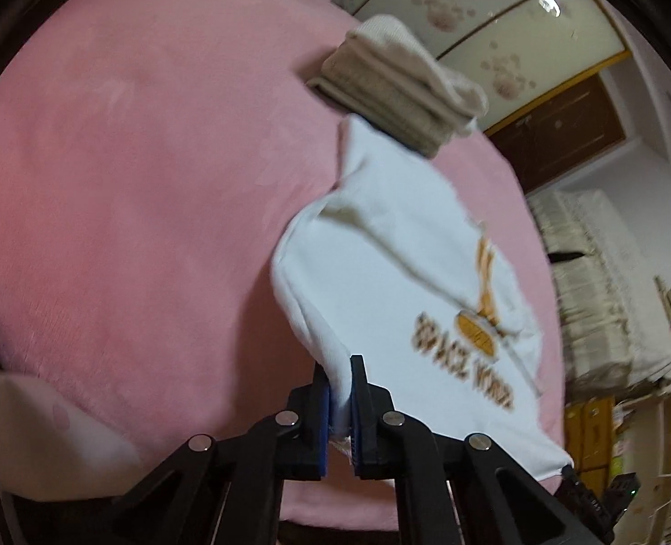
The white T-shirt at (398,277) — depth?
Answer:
253 millimeters
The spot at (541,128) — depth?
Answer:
2033 millimeters
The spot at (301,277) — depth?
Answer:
183 millimeters
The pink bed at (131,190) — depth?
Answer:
136 millimeters
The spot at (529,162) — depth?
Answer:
2365 millimeters
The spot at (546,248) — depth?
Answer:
1389 millimeters
